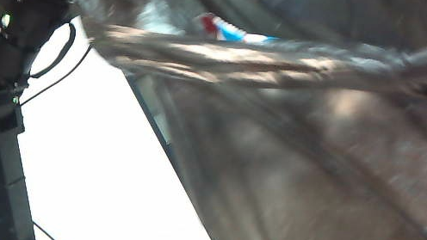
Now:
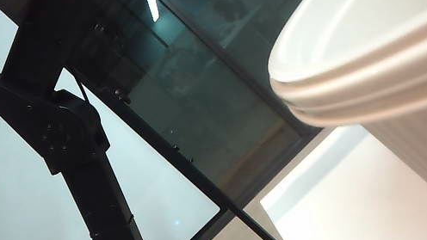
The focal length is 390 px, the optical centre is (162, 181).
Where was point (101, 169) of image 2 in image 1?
moved
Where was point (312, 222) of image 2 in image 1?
out of view
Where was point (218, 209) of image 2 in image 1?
out of view
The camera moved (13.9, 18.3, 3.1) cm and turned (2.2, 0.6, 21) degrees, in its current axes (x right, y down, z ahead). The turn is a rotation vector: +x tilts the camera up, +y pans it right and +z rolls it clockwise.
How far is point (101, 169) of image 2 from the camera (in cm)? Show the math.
Same point in image 1: it moved, so can't triangulate
Depth: about 42.3 cm
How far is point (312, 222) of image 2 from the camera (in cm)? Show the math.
Same point in image 1: out of view, so can't triangulate
Depth: about 55.9 cm
